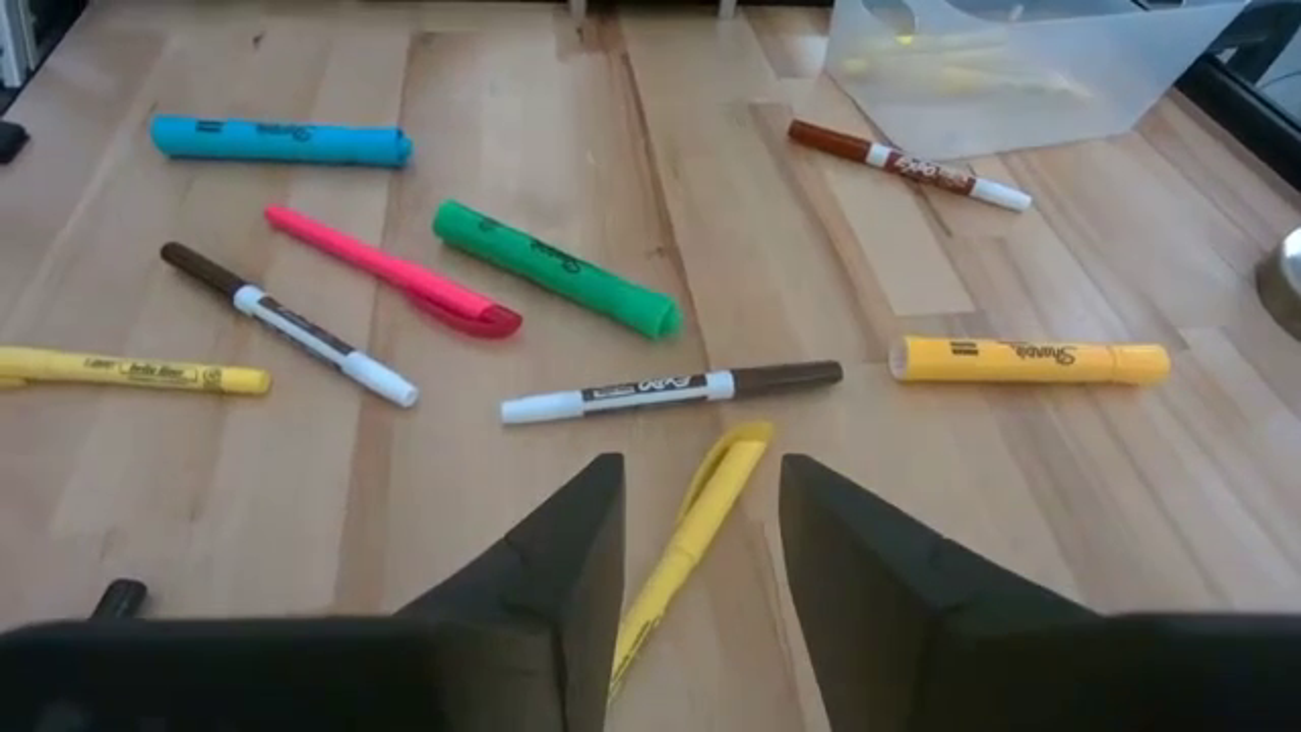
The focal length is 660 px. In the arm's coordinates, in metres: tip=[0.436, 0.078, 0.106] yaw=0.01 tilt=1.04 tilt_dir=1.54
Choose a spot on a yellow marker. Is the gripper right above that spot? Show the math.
Yellow marker: at (688, 533)
Where the gripper would land: (653, 672)
Error right in the image ≈ 0.011 m
Error up in the image ≈ 0.041 m
Image right, in the arm's axes = (cos(yaw), sin(yaw)) = (cos(0.01), sin(0.01)) = (1.000, 0.010)
Image up, in the arm's axes = (-sin(yaw), cos(yaw)) = (-0.010, 1.000)
Move = error right · image right + error up · image up = 0.011 · (1.000, 0.010) + 0.041 · (-0.010, 1.000) = (0.011, 0.041) m
Goal = tip + move = (0.436, 0.078) + (0.011, 0.041) = (0.447, 0.119) m
Distance to move = √(0.011² + 0.041²) = 0.042 m
Lined up (within 0.02 m)? 0.042 ≥ 0.02, so no
